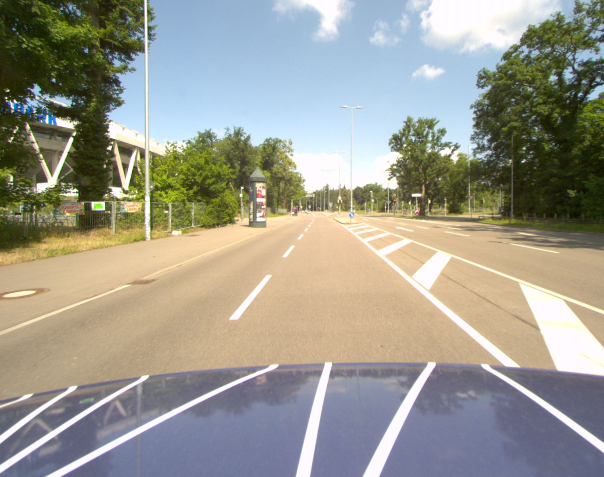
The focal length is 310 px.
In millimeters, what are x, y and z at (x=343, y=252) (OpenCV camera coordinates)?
(1667, 515, 11925)

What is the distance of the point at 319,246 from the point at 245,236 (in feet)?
24.0

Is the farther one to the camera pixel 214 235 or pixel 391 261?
pixel 214 235

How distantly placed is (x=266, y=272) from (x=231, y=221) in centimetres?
2519

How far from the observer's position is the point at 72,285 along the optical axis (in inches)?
314

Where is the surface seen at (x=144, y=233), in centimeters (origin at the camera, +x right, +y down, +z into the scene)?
(-824, -35, 1711)

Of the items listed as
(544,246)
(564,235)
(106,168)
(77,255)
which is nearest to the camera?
(544,246)

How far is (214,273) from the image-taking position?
29.1 feet

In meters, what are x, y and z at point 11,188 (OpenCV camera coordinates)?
(-11.15, -2.01, 12.79)

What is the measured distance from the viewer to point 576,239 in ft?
45.4

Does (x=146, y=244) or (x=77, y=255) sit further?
(x=146, y=244)

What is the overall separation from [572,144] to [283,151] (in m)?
59.2

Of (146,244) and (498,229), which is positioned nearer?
(146,244)

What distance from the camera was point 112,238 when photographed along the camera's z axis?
54.3 ft

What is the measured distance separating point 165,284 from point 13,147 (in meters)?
10.0

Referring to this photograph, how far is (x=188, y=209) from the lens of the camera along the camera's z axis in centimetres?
2230

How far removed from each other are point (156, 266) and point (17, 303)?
3.74m

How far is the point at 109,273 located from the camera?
30.2 feet

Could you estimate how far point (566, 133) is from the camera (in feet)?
90.6

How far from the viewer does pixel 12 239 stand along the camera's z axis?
562 inches

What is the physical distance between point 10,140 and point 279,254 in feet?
37.9

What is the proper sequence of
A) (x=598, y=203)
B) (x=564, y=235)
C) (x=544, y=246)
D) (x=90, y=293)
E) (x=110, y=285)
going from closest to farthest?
1. (x=90, y=293)
2. (x=110, y=285)
3. (x=544, y=246)
4. (x=564, y=235)
5. (x=598, y=203)

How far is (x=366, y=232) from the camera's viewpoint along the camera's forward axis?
2040 cm
